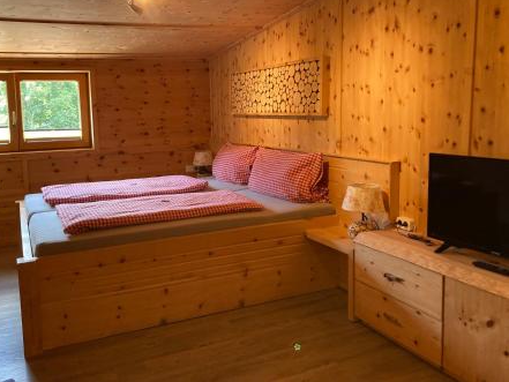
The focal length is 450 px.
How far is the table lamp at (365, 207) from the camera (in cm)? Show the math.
Endpoints: (357, 183), (369, 230)
Actual size ~ 29.2 cm
Size in pixels = sqrt((369 - 357)**2 + (230 - 183)**2) = 49 px
Depth = focal length * actual size / size in pixels = 450 * 29.2 / 49 = 268.2 cm
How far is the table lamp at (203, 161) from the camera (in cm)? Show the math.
Endpoints: (202, 150), (202, 176)
Actual size ~ 29.6 cm
Size in pixels = 176 - 150 = 26 px
Depth = focal length * actual size / size in pixels = 450 * 29.6 / 26 = 512.3 cm
